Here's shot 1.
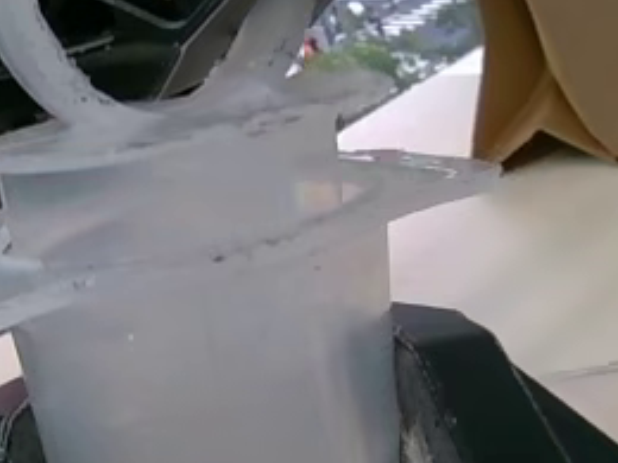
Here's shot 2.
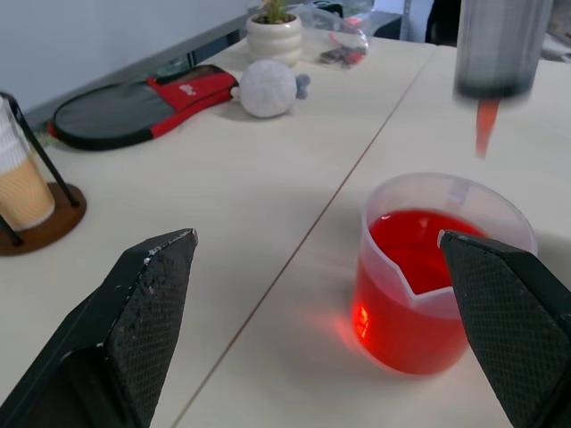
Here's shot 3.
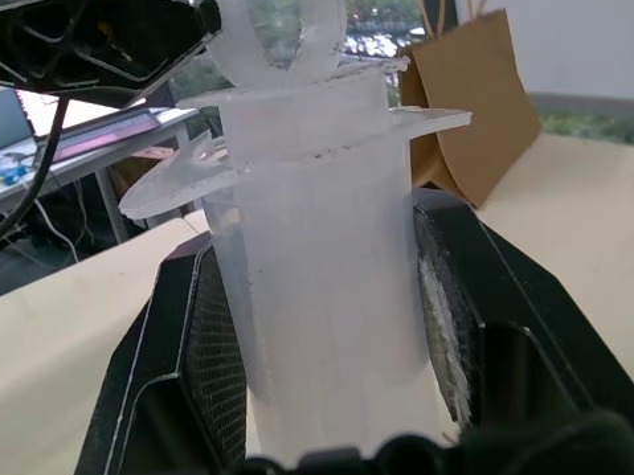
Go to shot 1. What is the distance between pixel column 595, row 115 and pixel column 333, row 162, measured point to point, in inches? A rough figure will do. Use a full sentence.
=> Taking depth into account, pixel column 595, row 115 and pixel column 333, row 162 are 22 inches apart.
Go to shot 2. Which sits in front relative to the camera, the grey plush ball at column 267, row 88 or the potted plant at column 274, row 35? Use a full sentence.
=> Comparing how far the grey plush ball at column 267, row 88 and the potted plant at column 274, row 35 are from the camera, the nearer is the grey plush ball.
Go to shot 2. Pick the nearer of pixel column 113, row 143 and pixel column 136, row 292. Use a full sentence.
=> Of pixel column 113, row 143 and pixel column 136, row 292, the camera is closer to pixel column 136, row 292.
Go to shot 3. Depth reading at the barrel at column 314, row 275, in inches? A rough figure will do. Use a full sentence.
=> The picture puts the barrel at column 314, row 275 at a depth of 3 inches.
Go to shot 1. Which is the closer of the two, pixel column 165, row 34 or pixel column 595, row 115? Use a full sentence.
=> In the comparison between pixel column 165, row 34 and pixel column 595, row 115, the closer to the camera is pixel column 165, row 34.
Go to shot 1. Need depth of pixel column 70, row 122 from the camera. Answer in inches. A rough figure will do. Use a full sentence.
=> The distance from the camera to pixel column 70, row 122 is 3 inches.
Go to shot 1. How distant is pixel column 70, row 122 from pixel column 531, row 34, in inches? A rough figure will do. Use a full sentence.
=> In the real scene, pixel column 531, row 34 and pixel column 70, row 122 are separated by 22 inches, point to point.
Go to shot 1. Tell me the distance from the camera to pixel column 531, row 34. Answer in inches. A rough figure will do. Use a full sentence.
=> In camera coordinates, pixel column 531, row 34 has a depth of 24 inches.
